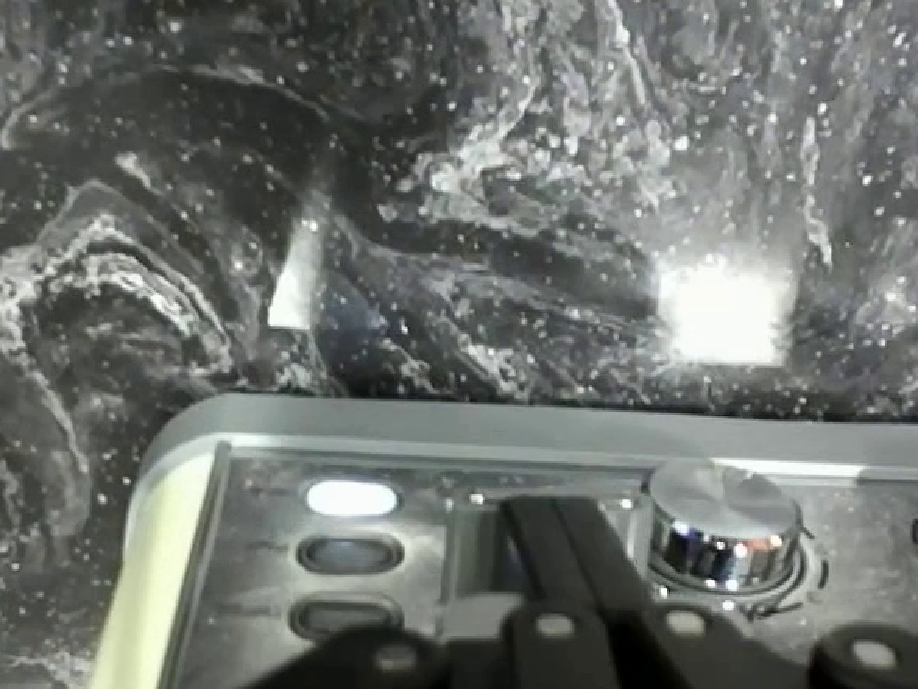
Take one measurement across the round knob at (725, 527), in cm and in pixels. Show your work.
True size ≈ 2.4 cm
Edge pixels: (655, 518), (799, 537)
Apparent size = √((799 - 655)² + (537 - 518)²) = 145 px
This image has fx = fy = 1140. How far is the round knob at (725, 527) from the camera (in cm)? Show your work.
Depth = focal length · true size / apparent size = 1140 · 2.4 / 145 = 18.9 cm
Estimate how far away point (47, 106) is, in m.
0.223
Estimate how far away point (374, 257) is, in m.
0.236
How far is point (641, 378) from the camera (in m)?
0.249
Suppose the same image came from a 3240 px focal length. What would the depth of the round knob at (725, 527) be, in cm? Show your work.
Depth = focal length · true size / apparent size = 3240 · 2.4 / 145 = 53.6 cm
